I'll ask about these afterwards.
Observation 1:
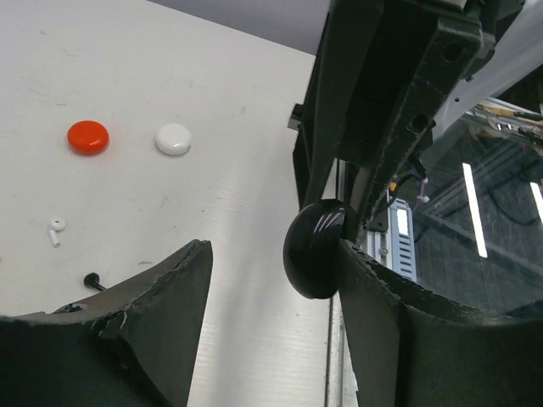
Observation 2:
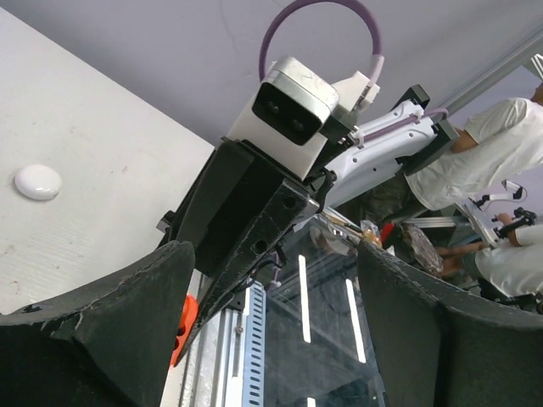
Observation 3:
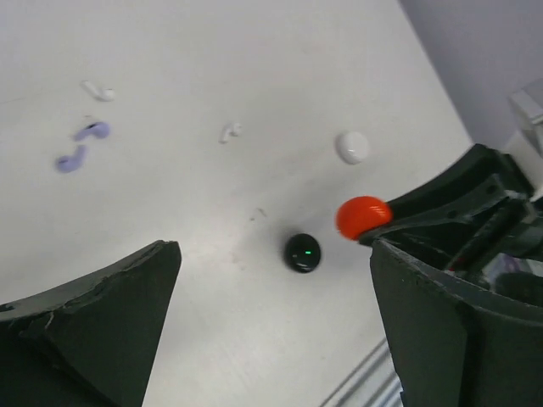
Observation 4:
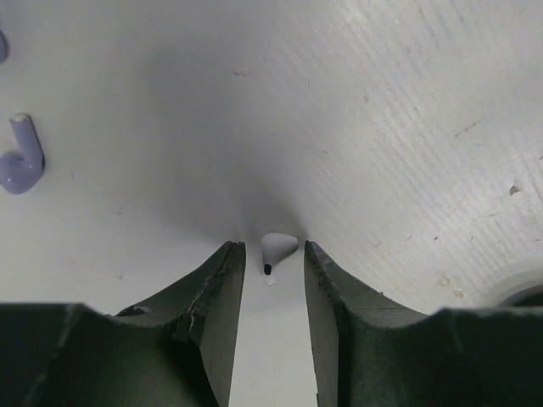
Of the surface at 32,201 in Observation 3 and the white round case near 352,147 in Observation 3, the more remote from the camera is the white round case near 352,147 in Observation 3.
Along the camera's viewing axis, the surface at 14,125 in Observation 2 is 447 mm out.
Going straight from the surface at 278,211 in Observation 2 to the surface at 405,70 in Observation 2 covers 613 mm.
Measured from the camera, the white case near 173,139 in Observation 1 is 462 mm away.
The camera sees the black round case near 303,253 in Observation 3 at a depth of 400 mm.
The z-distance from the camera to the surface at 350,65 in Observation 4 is 111 mm.
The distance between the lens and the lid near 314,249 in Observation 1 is 145 mm.
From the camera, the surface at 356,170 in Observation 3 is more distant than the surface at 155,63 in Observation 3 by 108 mm.
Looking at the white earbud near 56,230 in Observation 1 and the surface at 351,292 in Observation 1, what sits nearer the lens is the surface at 351,292 in Observation 1.
